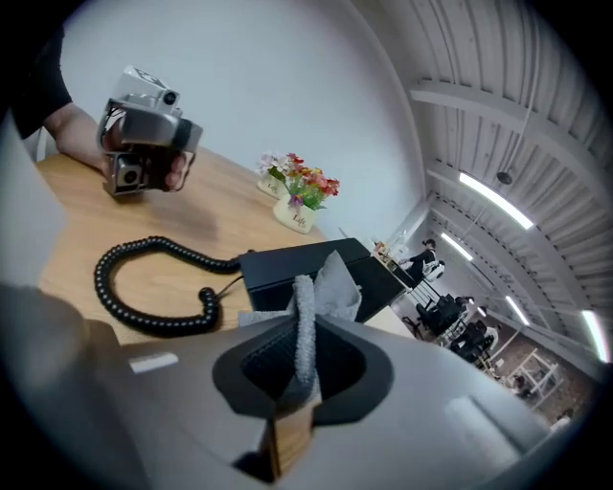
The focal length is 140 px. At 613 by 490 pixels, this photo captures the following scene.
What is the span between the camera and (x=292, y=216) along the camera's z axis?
1.286 ft

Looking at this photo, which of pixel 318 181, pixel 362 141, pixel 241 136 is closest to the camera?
pixel 318 181

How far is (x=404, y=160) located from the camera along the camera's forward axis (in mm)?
1839

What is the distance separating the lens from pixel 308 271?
6.24 inches

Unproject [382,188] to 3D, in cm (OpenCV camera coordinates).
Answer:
(118.1, -89.2, 203.4)

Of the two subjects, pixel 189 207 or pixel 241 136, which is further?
pixel 241 136

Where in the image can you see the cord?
(103,287)

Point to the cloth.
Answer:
(329, 284)

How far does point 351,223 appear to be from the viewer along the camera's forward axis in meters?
2.249

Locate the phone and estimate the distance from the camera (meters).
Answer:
(286, 266), 0.156 meters

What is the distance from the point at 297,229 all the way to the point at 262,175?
0.336m

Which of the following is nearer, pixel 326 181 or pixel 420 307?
pixel 326 181

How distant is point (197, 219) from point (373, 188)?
7.339 ft

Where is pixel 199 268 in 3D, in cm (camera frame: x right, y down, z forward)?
(-11.2, 2.5, 13.0)

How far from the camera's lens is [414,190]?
2548 millimetres

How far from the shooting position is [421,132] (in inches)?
59.75

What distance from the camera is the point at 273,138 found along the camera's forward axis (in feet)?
3.291

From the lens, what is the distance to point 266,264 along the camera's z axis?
0.494 ft

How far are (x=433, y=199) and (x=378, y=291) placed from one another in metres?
4.222

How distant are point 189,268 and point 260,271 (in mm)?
74
